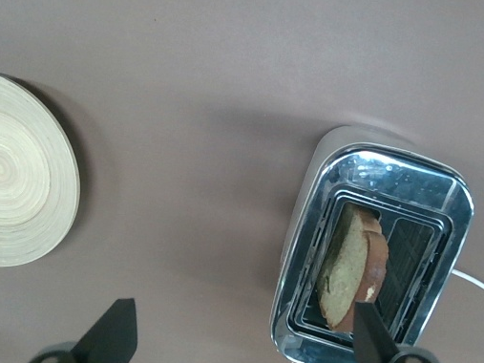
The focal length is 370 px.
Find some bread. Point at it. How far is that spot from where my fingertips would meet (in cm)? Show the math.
Where the fingertips would meet: pixel (249, 310), depth ~ 16.4 cm
Bread: pixel (352, 271), depth ~ 32.8 cm
Forward = object depth - fingertip depth = 32.8 - 16.4 = 16.4 cm
Right of the fingertips ~ 8.1 cm
Down from the fingertips ~ 2.6 cm
Distance = sqrt(forward**2 + right**2 + down**2) = sqrt(16.4**2 + 8.1**2 + 2.6**2) = 18.5 cm
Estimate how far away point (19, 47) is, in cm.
53.2
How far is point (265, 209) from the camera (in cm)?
54.8
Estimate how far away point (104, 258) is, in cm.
59.7
